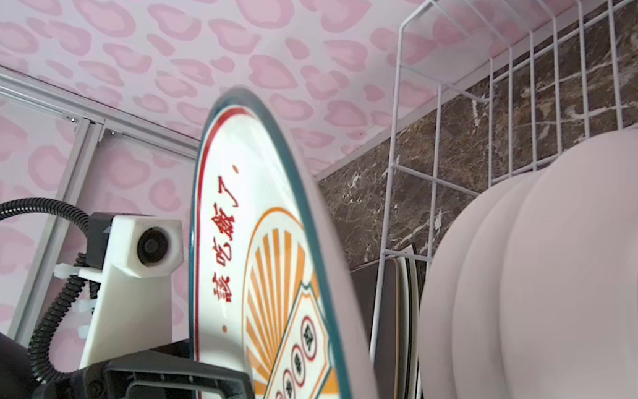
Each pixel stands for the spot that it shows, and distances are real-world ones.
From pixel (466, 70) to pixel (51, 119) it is 686 mm.
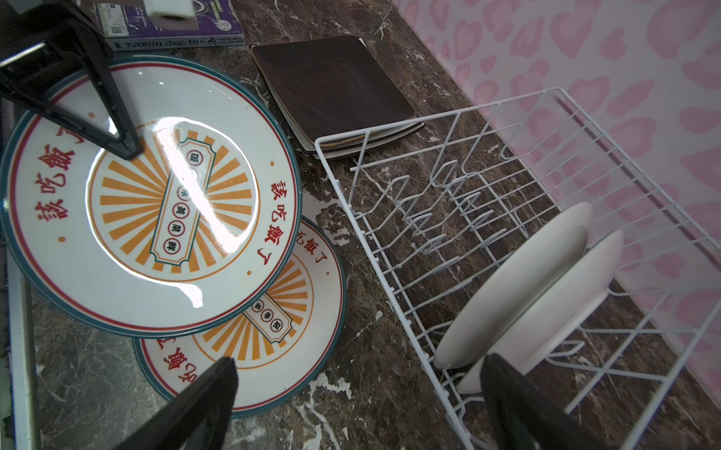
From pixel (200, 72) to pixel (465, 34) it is 582 mm.
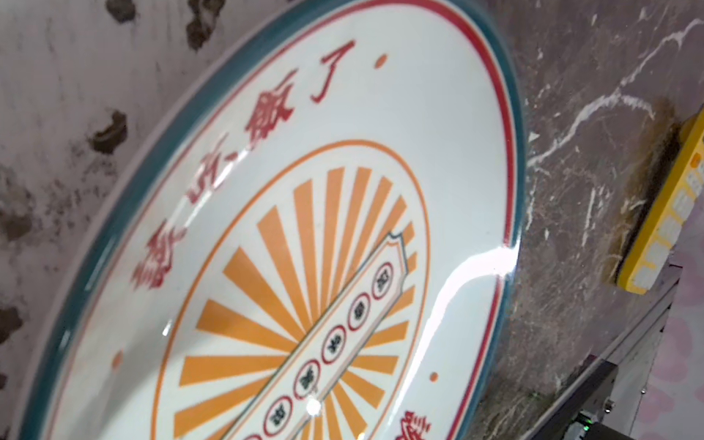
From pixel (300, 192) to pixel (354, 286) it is 46 mm.
